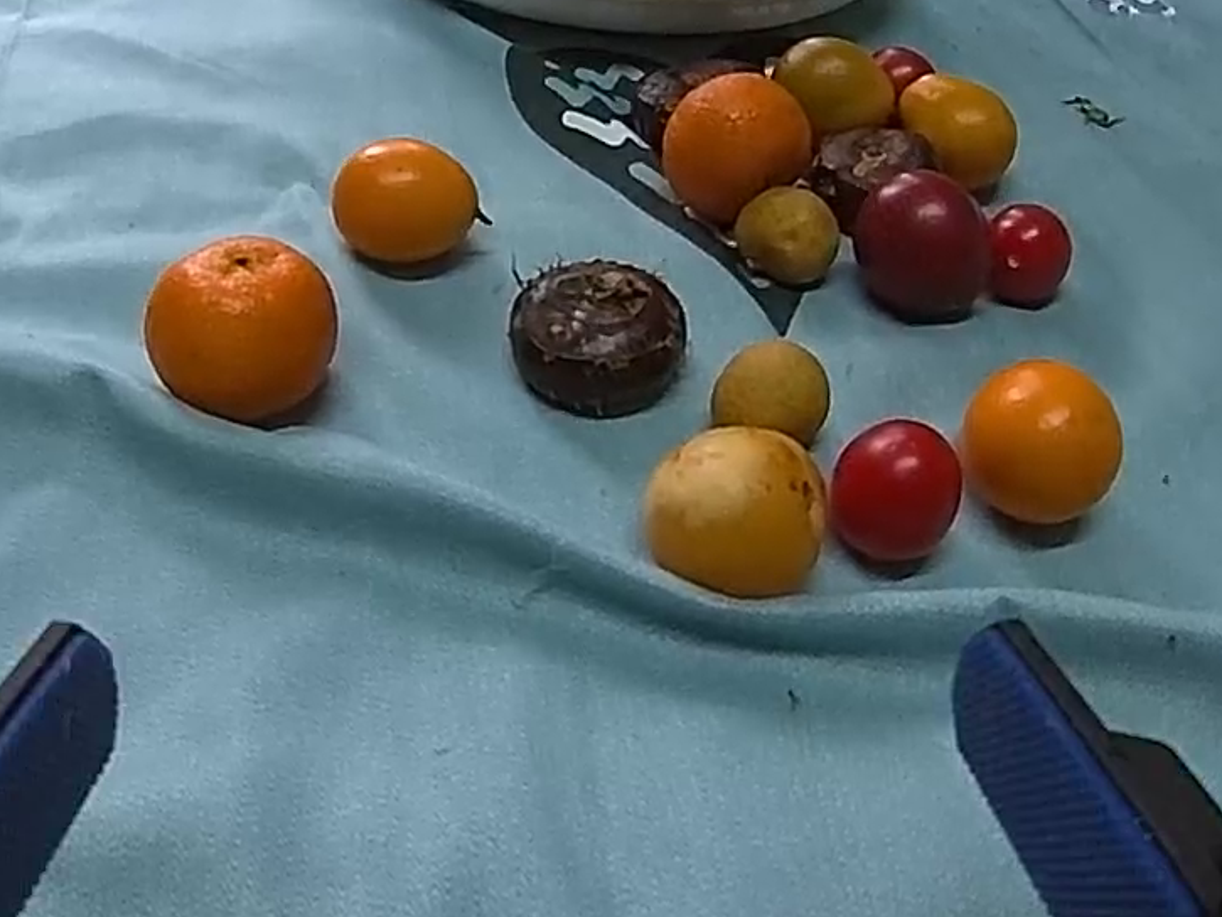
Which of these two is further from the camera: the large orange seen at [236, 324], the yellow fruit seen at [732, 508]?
The large orange.

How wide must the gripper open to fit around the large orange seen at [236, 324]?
Approx. 45 mm.

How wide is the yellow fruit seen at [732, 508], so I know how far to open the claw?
Approx. 36 mm.

